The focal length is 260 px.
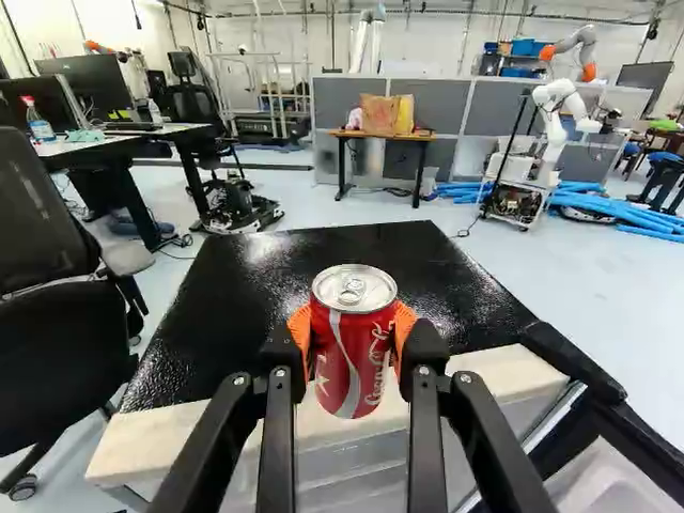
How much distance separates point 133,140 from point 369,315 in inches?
81.08

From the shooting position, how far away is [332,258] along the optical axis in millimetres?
428

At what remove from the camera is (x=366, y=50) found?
286.0cm

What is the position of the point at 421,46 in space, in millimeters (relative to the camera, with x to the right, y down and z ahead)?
(1615, -5118, 5823)

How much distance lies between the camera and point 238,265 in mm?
402

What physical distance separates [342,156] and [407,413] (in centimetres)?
286.2

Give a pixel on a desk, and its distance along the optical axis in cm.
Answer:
(151,144), 163.0 cm

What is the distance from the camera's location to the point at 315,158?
3.262m

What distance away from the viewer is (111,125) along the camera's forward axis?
169.8 cm

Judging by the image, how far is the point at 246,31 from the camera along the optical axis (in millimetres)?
5780

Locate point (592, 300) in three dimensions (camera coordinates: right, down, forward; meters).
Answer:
(1.537, 0.209, 1.606)

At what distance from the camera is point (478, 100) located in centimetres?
262.7

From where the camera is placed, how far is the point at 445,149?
295.6 cm

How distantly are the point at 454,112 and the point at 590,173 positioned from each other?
5.916ft

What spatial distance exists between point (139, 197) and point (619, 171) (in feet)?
22.711

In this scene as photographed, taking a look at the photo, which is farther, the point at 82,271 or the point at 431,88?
the point at 431,88

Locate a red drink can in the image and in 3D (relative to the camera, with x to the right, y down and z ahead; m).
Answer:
[351, 368], at (0.000, 0.063, 0.162)

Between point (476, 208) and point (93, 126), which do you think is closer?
point (93, 126)

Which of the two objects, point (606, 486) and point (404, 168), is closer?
point (606, 486)
